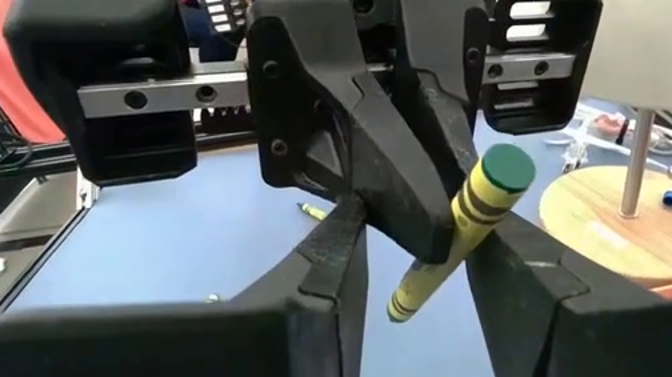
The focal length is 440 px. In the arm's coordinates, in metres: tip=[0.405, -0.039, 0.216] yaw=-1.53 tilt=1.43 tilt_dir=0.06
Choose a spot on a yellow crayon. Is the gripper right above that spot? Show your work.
Yellow crayon: at (500, 177)
Going straight down, the gripper lands at: (414, 220)
Error right in the image ≈ 0.014 m
Error up in the image ≈ -0.034 m (measured parallel to the ground, though from here the point appears above the landing spot)
Image right, in the arm's axes = (cos(yaw), sin(yaw)) = (cos(-1.53), sin(-1.53)) = (0.041, -0.999)
Image up, in the arm's axes = (-sin(yaw), cos(yaw)) = (0.999, 0.041)
Move = error right × image right + error up × image up = 0.014 × (0.041, -0.999) + (-0.034) × (0.999, 0.041) = (-0.033, -0.015) m
New position = tip + move = (0.405, -0.039) + (-0.033, -0.015) = (0.372, -0.054) m
Distance to move = √((-0.033)² + (-0.015)²) = 0.036 m
Lined up (within 0.02 m)? 0.036 ≥ 0.02, so no
